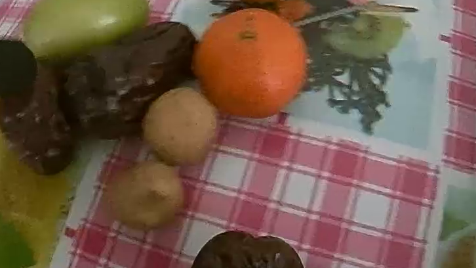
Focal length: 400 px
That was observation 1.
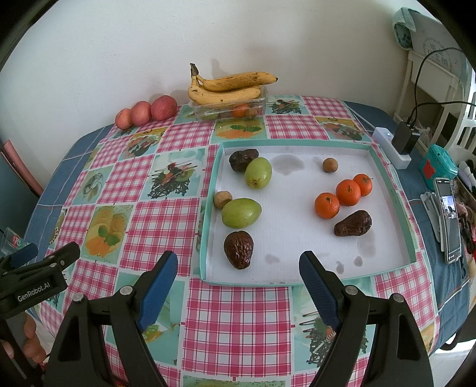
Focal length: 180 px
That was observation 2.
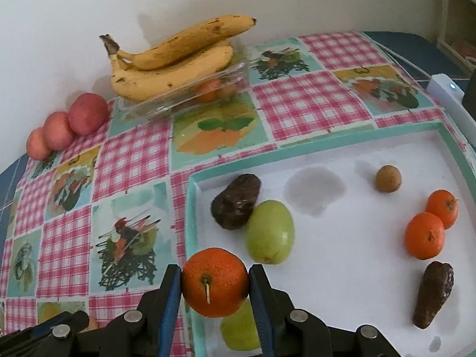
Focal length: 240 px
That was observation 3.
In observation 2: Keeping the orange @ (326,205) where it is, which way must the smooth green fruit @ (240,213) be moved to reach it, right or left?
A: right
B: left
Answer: A
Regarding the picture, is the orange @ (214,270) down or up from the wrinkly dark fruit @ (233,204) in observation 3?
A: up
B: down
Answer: B
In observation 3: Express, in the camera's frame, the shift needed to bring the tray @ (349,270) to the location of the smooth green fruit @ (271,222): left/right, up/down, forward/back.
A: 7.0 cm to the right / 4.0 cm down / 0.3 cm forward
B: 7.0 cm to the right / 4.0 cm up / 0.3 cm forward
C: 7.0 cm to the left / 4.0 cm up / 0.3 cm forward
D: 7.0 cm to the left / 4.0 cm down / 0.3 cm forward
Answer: C
